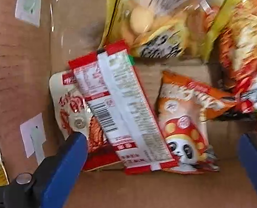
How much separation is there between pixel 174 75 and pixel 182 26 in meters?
0.055

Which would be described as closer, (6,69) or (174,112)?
(6,69)

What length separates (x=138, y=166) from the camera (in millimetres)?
224

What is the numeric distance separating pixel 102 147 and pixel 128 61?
9.5 centimetres

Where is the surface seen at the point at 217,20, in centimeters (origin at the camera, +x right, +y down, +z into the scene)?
(8.3, -7.8, 18.1)

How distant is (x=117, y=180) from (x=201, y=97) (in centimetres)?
12.1

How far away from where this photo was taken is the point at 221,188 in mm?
178

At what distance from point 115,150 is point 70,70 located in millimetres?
92

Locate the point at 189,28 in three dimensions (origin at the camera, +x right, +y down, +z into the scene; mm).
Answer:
(55, -68, 184)

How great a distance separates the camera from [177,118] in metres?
0.209

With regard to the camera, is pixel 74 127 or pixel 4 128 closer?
pixel 4 128

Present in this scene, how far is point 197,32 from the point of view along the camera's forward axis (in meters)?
0.187

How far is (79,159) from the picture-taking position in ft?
0.355

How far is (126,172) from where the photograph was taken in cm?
22.8

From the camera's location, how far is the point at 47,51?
0.209 metres

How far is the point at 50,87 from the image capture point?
0.709 feet
